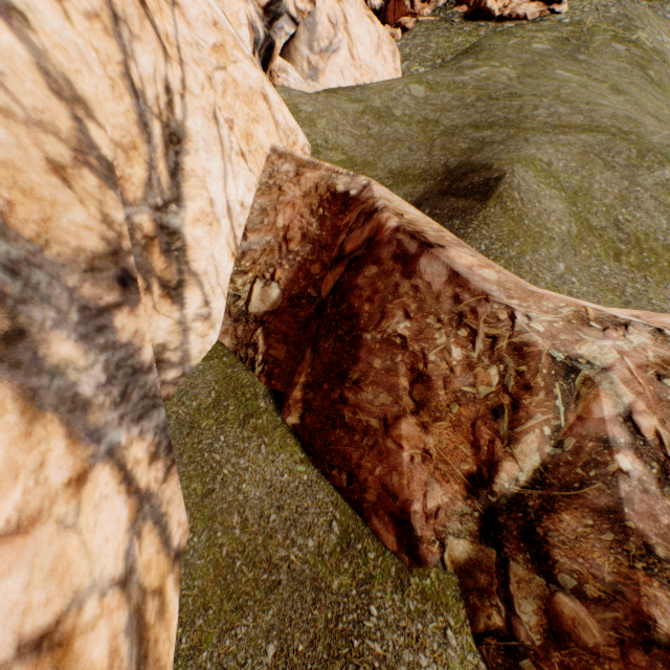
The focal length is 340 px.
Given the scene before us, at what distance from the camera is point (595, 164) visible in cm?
778

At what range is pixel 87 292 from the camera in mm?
3344

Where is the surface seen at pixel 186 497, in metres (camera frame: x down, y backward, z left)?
(2.24, -4.61, 2.04)

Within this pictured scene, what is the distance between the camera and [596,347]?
390 cm

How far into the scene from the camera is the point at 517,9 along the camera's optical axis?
4397 centimetres

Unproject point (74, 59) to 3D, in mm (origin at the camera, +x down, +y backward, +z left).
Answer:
(-2974, -3611, 2804)

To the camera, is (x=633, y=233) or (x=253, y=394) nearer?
(x=253, y=394)

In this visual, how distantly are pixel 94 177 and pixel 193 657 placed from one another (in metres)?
5.16

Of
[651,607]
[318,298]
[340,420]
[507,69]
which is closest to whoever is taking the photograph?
[651,607]

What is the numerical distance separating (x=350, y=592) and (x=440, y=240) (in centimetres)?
463

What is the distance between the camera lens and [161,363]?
5711mm

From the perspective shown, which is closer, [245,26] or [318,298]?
[318,298]

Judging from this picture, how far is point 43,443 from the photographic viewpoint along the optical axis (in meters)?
2.66

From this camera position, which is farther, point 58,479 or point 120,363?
point 120,363

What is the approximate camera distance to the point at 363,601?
3.44 meters

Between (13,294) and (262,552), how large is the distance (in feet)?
11.9

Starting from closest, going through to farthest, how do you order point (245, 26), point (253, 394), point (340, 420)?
point (340, 420) → point (253, 394) → point (245, 26)

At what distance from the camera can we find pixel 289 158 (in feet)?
28.6

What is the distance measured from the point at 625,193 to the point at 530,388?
21.6 feet

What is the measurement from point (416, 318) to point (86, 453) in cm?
380

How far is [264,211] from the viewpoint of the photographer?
7.98 meters

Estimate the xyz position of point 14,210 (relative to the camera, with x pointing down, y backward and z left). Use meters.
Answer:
(-1.02, -2.75, 2.64)

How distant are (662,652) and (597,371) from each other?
2353 millimetres
